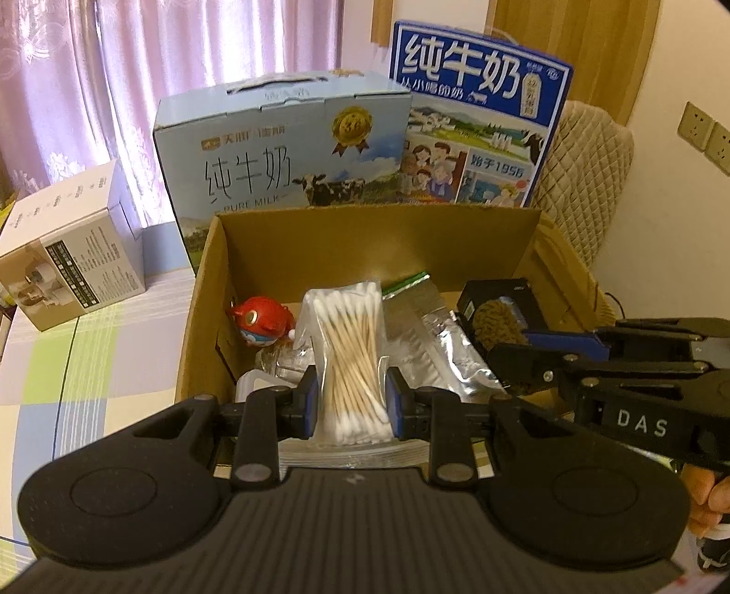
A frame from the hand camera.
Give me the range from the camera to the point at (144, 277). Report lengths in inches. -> The camera is 15.0 in from the point at (144, 277).
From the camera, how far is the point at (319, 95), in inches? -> The camera is 11.7 in from the point at (319, 95).
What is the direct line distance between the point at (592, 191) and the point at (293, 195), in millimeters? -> Straight line: 660 mm.
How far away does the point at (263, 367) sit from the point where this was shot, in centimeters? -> Maybe 28.7 cm.
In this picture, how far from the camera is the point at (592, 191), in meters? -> 0.626 m, roughly.
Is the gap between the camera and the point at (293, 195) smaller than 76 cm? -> Yes.
